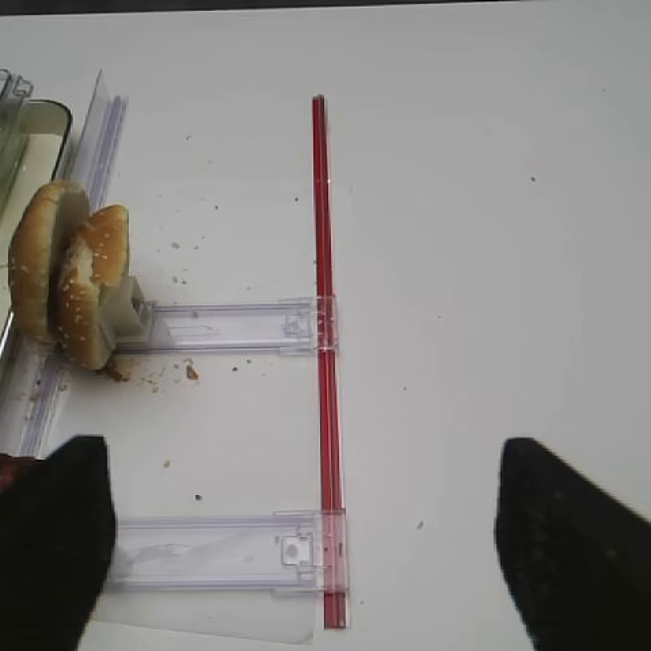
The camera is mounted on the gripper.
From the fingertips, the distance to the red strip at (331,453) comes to 9.6 in.
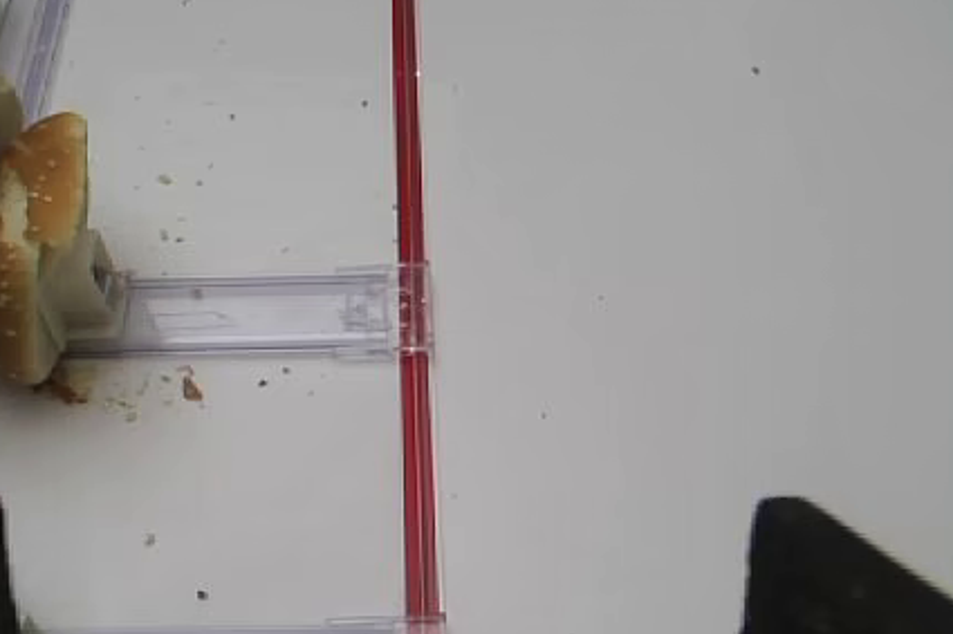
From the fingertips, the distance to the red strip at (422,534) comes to 9.6 in.
